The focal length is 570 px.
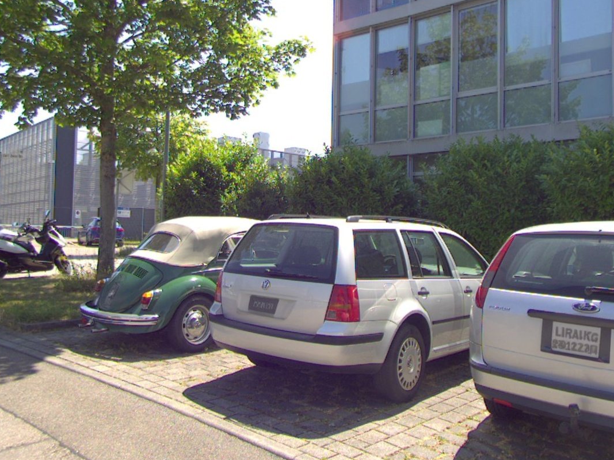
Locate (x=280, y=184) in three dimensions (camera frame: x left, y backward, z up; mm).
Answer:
(650, -13760, 1060)

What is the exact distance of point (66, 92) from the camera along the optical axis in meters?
11.0

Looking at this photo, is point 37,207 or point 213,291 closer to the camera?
point 213,291

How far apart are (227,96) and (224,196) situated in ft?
10.0

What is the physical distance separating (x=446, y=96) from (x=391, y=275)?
10679mm

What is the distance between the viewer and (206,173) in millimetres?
14419

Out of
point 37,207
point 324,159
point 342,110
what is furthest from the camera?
point 37,207

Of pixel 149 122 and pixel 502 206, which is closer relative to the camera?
pixel 502 206

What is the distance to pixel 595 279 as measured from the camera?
3849 millimetres

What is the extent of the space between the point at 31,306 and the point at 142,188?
138 ft

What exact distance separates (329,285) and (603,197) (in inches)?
240

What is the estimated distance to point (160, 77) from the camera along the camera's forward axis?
38.5ft

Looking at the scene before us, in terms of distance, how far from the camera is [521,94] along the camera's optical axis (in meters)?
13.7

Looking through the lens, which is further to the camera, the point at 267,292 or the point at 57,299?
the point at 57,299

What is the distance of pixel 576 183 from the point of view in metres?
8.84

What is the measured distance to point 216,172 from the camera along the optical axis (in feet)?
47.2

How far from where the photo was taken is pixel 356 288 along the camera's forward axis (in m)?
4.35

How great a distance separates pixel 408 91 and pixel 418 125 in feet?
3.18

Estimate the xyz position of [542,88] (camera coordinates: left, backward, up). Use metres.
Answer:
(-5.42, -13.34, 3.16)

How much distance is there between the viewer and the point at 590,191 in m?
8.66

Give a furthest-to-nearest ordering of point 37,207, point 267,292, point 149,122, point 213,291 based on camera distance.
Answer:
point 37,207 > point 149,122 > point 213,291 > point 267,292

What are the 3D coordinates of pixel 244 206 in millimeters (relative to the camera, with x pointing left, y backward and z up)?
(1482, -13300, 533)

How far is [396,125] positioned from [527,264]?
38.4ft
